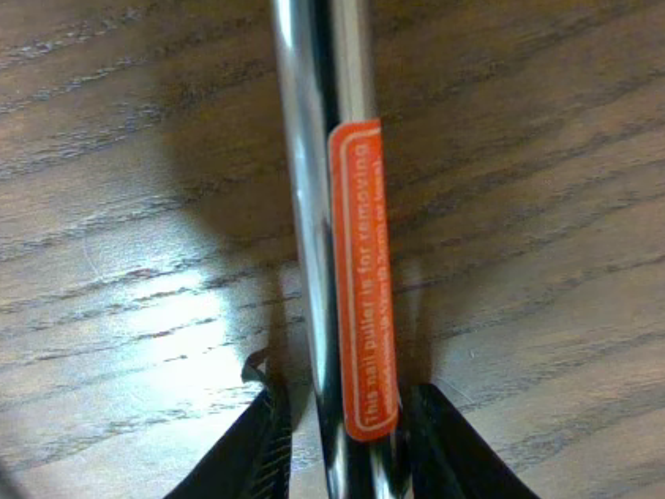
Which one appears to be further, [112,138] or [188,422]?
[188,422]

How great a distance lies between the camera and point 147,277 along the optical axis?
8.4 centimetres

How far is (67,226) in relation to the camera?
80mm

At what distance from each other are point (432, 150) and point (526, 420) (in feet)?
0.19

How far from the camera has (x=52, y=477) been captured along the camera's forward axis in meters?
0.11

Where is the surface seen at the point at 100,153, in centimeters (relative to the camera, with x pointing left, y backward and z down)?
(3.3, -7.4, -1.4)

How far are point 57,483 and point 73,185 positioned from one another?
0.220ft

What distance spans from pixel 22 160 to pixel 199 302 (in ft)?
0.11

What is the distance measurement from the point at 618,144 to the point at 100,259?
0.08 m

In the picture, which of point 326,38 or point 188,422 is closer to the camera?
point 326,38

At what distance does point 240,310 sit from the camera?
3.43 inches

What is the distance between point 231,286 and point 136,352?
0.073 ft

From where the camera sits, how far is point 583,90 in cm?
7.0

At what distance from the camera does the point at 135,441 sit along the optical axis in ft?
0.33

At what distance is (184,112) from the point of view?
0.07 meters

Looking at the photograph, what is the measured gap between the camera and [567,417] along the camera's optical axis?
3.90 inches

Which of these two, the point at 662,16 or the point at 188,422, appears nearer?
the point at 662,16

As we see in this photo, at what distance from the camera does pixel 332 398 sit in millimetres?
77

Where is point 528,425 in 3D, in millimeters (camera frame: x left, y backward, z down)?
(-39, -100, 35)

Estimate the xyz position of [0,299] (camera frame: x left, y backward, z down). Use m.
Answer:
(0.055, -0.086, 0.008)

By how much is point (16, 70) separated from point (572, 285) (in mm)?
90
